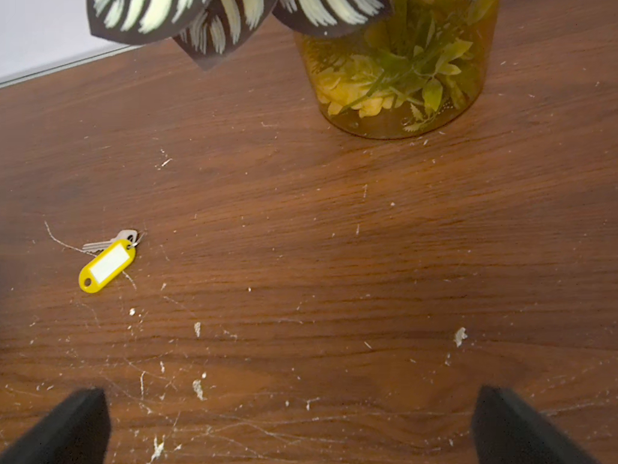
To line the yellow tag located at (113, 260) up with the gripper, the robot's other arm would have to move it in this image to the right.
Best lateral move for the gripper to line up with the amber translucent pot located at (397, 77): right.
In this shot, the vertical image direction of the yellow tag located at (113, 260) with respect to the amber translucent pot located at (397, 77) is down.
